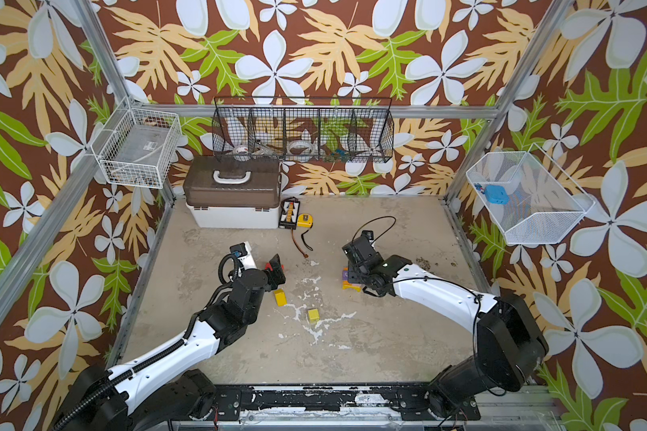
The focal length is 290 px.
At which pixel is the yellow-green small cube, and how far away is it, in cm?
(314, 317), 88.7 cm
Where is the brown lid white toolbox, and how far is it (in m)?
(222, 193), 0.986 m
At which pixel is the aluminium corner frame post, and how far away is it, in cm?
(507, 96), 90.5 cm
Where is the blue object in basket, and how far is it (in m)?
(497, 194), 0.871 m
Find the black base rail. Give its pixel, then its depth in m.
(298, 403), 0.763 m
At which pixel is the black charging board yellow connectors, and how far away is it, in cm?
(290, 207), 117.1 cm
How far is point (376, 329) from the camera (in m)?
0.883
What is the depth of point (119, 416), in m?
0.396
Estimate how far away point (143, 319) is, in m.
0.909
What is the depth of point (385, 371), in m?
0.813
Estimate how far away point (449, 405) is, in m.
0.644
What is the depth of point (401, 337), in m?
0.870
